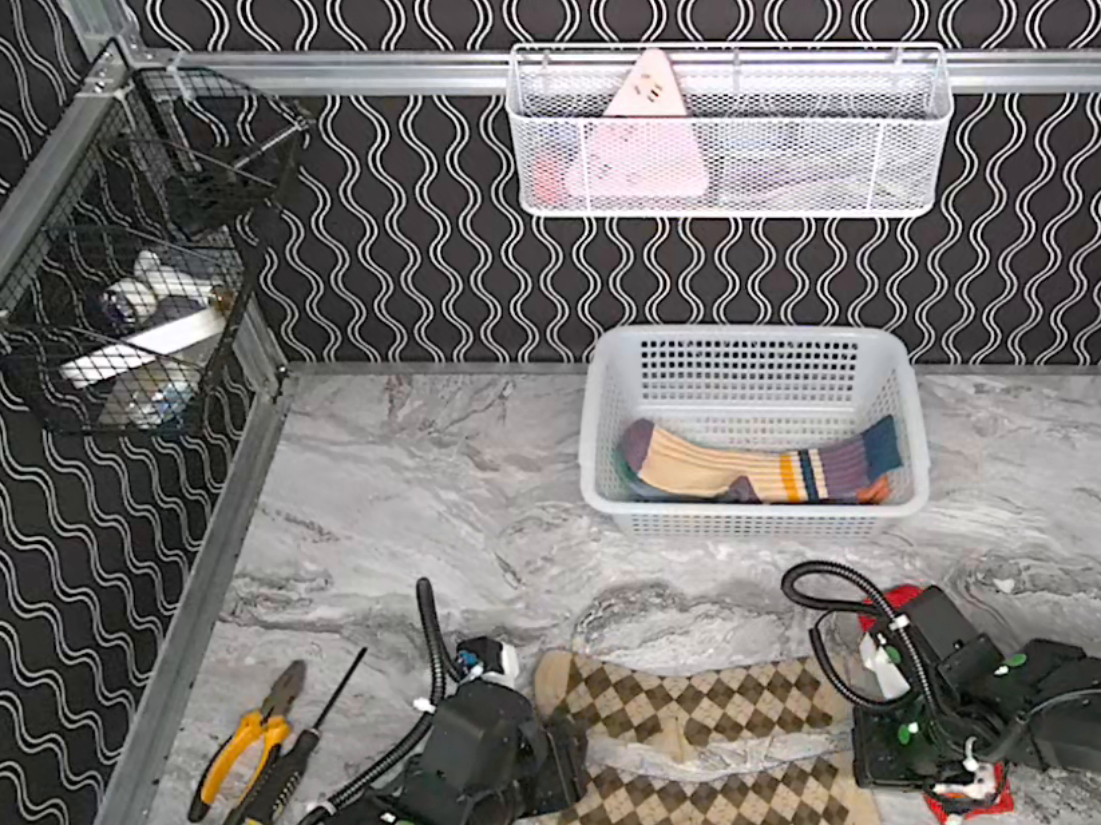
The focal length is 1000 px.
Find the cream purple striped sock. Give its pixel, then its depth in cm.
(652, 457), 110.4 cm
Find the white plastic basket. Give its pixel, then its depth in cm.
(705, 432), 115.8 cm
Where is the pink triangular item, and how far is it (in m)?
(646, 145), 0.878 m
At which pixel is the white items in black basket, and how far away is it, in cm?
(150, 364), 74.4 cm
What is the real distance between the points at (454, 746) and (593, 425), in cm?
43.7
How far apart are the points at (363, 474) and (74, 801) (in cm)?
41.9
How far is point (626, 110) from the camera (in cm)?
90.4
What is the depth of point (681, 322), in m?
1.220
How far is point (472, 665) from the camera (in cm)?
77.8
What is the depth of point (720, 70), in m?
0.923
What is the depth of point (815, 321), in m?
1.215
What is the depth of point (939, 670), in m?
0.719
